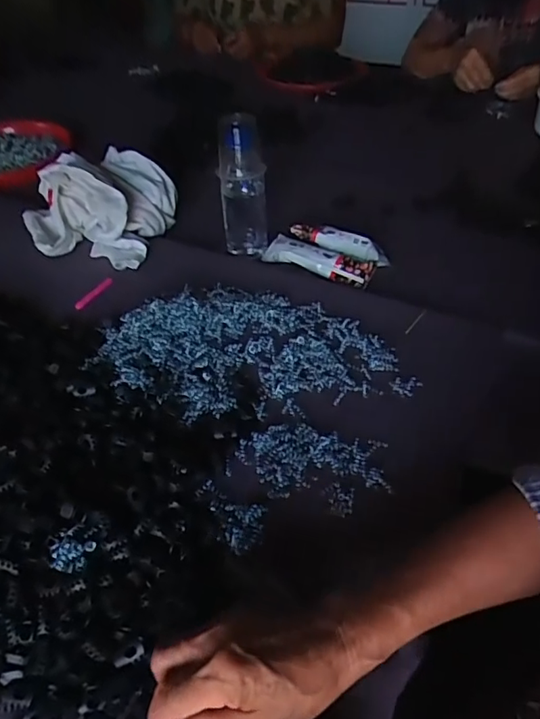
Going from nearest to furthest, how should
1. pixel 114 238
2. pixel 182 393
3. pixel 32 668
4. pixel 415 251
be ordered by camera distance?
pixel 32 668
pixel 182 393
pixel 114 238
pixel 415 251

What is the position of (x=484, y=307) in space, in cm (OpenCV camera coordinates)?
(34.3, -8.4, 86.7)

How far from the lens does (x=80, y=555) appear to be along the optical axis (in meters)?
0.388

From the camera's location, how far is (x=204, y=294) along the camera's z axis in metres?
0.665

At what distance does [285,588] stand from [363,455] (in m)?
0.144

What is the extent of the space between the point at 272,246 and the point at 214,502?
0.426 m

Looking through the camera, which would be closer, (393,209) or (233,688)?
(233,688)

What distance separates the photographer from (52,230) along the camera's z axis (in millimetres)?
790

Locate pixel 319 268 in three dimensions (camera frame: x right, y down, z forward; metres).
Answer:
(0.066, -0.121, 0.723)

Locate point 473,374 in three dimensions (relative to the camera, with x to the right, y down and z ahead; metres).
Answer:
(0.237, 0.017, 0.631)

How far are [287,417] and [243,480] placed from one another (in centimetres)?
8.3

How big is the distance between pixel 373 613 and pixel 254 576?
0.111 m

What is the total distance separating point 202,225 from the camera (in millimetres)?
998

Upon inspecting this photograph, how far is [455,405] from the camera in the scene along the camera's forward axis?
65.0 cm

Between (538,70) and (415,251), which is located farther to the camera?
(538,70)

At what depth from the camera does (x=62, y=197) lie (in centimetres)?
76.4

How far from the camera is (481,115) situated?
1.119 meters

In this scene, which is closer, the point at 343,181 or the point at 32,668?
the point at 32,668

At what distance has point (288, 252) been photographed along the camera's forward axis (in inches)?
29.34

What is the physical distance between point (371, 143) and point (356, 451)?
809 mm

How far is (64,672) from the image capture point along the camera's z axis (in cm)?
35.3

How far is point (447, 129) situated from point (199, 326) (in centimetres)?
77.4

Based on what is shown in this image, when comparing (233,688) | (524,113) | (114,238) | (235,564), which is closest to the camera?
(233,688)
